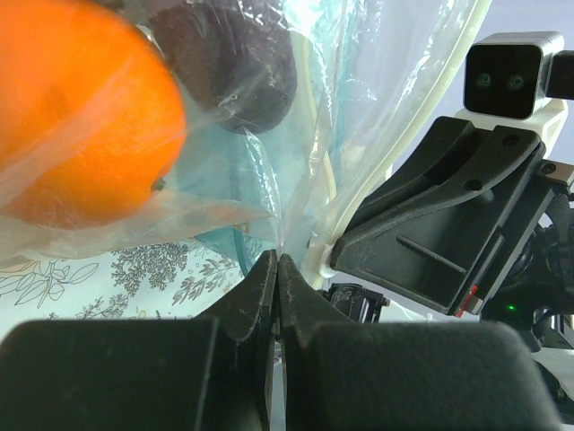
> Please tell me the depth of pixel (426, 300) as seen from the camera. (in cm) Round it. Reply in plain English.
17 centimetres or so.
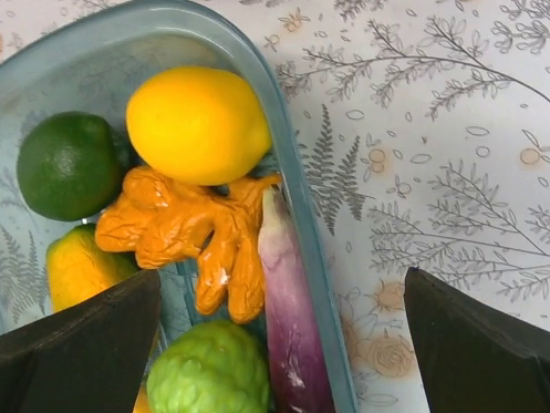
> Please tell me the depth of pixel (320, 91) as seen from the camera. (in cm) Round it. Reply in plain English.
26 centimetres or so.
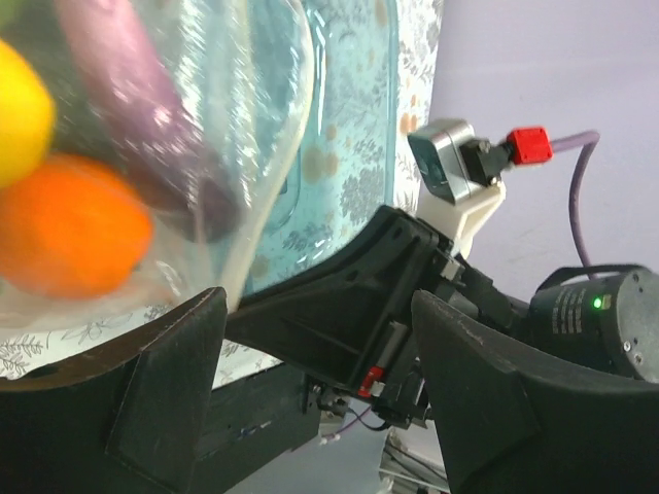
> Please tell me the depth of pixel (336, 278) as seen from the camera. (in cm) Round it. Reply in plain English.
23 centimetres or so.
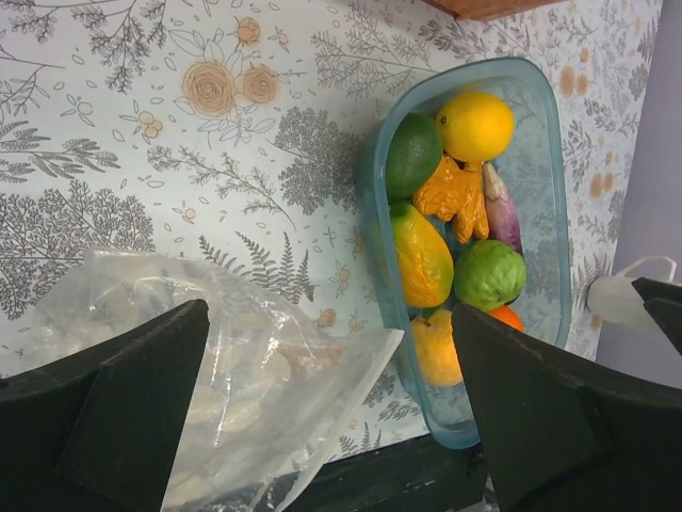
> Please tell me the depth of pixel (666, 136) as seen from the camera. (in cm) Round it. Reply in plain English.
71 centimetres or so.
